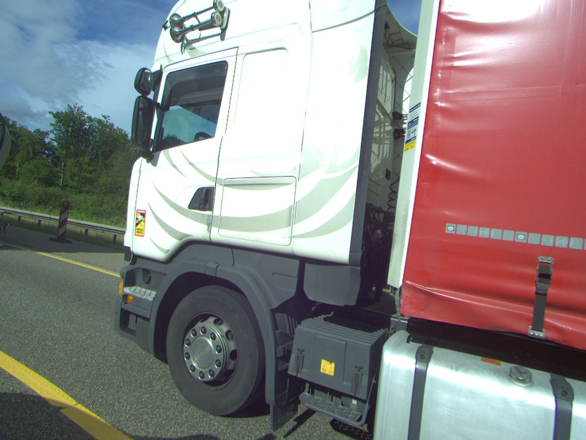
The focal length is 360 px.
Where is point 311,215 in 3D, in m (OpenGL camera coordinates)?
(0.12, 0.03, -2.44)

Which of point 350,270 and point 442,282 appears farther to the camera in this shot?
point 350,270

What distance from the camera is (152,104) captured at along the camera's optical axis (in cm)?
294

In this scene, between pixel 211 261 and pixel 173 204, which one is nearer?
pixel 211 261

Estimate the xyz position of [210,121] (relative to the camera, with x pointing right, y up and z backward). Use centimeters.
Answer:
(-66, 75, -287)

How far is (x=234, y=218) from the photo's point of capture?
9.07 ft

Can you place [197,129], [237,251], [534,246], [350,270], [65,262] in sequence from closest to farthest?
[534,246] → [350,270] → [237,251] → [197,129] → [65,262]

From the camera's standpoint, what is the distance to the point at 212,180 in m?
2.92

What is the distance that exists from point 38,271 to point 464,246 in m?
8.21

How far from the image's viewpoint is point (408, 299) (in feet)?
13.7

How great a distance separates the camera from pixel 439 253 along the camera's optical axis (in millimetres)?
2022

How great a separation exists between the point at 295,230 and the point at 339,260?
39 centimetres

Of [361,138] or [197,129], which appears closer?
[361,138]

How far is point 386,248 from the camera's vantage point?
7.33 feet

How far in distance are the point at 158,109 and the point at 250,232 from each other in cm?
142

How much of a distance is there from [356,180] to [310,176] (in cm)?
32

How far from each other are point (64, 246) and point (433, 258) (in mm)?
13094

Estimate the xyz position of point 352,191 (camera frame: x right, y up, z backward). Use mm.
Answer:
(378, 175, -2337)

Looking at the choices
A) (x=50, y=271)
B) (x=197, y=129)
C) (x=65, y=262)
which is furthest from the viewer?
(x=65, y=262)

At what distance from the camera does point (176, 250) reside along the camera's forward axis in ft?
10.0

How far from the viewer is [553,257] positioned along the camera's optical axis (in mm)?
2140

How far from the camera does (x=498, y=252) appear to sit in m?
2.31

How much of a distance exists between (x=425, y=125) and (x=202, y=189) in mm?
1734
